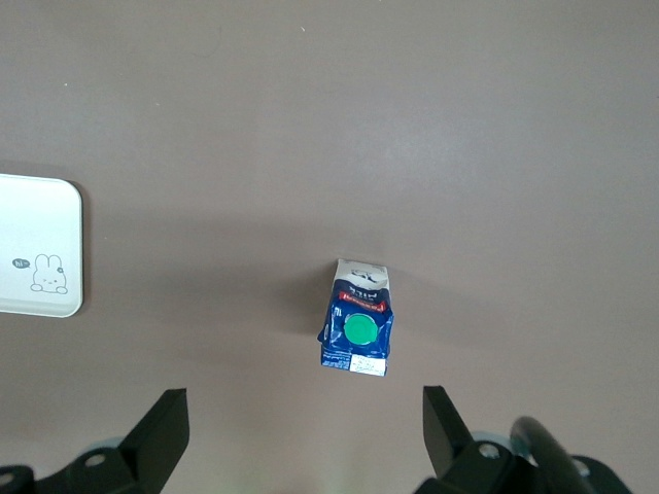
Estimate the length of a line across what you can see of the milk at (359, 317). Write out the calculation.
Real span ≈ 7.1 cm
Opposite edges: (327, 312), (392, 322)
Apparent span = √((392 − 327)² + (322 − 312)²) = 66 px
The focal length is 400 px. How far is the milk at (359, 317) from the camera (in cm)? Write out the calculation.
Distance = focal length × real span ÷ apparent span = 400 × 7.1 ÷ 66 = 43.0 cm
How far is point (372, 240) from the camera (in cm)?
60.8
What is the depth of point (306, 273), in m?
0.620
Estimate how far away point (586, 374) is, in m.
0.630
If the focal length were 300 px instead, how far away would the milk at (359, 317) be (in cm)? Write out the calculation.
Distance = focal length × real span ÷ apparent span = 300 × 7.1 ÷ 66 = 32.3 cm
